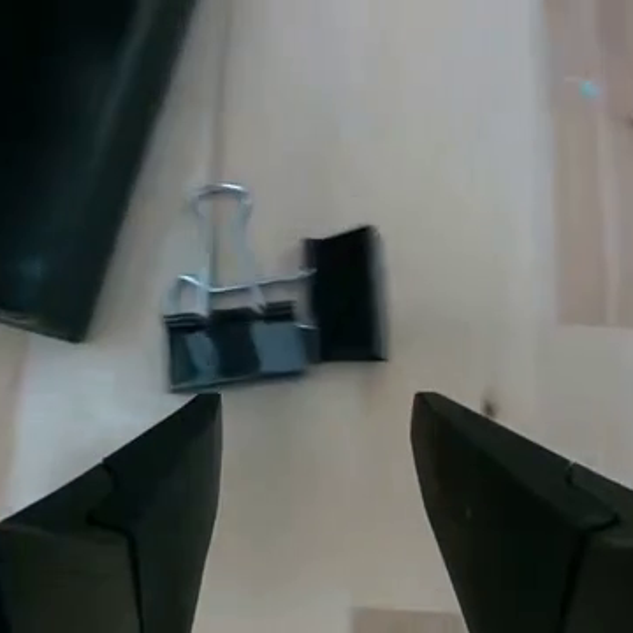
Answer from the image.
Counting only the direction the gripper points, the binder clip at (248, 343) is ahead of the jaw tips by 0.03 meters.
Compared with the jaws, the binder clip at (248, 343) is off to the left.
